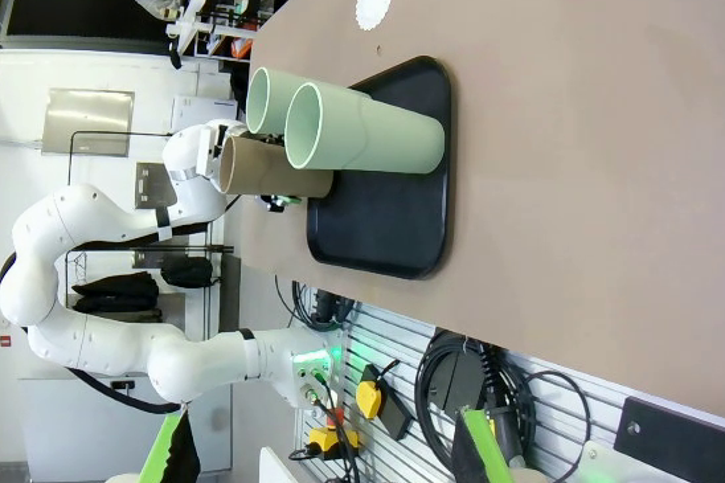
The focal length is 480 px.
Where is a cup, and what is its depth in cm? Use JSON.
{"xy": [343, 130], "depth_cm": 42.8}
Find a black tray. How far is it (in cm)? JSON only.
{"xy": [381, 222], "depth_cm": 61.2}
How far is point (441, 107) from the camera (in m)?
0.496
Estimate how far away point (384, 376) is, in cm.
86.1
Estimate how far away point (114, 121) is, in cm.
376.5
